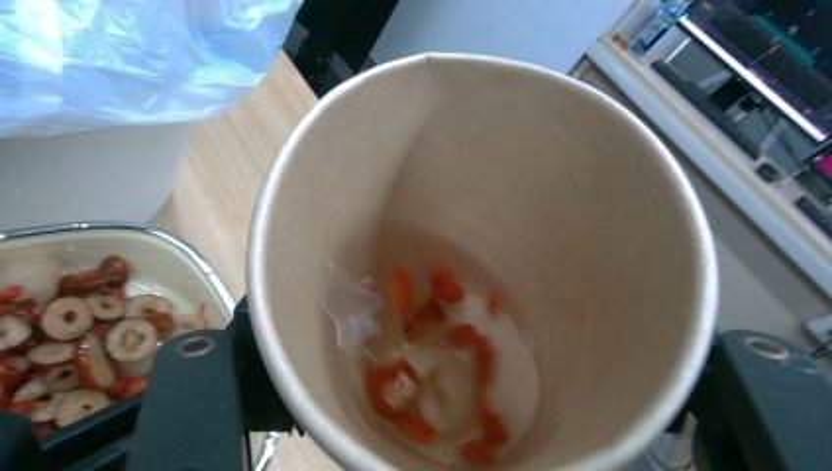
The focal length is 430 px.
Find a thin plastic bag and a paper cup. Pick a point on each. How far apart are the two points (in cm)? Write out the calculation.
Thin plastic bag: at (114, 63), depth ≈ 15.4 cm
Paper cup: at (464, 163), depth ≈ 12.3 cm
Offset in the image plane ≈ 13.0 cm
Depth offset = 15.4 − 12.3 = 3.1 cm
Total distance = √(offset in the image plane² + depth offset²) = √(13.0² + 3.1²) = 13.4 cm
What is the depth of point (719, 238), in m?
1.179
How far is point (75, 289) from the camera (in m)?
0.183
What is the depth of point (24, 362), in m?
0.158
